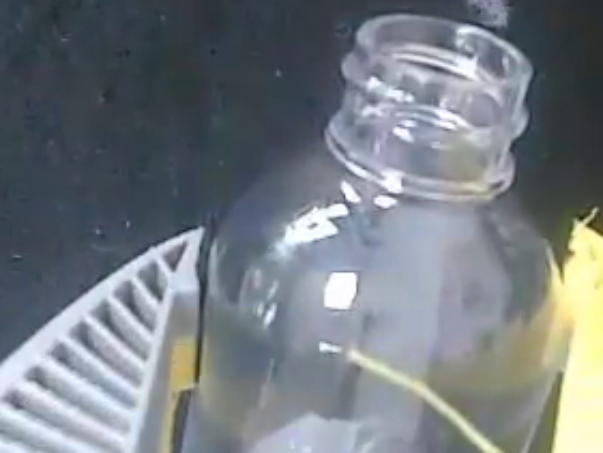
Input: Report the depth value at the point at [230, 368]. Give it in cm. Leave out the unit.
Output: 12.0
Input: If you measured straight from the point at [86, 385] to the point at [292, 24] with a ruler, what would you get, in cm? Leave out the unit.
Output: 10.4
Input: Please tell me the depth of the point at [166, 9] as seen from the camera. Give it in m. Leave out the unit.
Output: 0.193
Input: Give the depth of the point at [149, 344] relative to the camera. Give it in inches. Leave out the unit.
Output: 4.4
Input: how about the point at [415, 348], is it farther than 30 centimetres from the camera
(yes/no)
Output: no
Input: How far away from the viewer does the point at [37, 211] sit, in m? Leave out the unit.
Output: 0.198
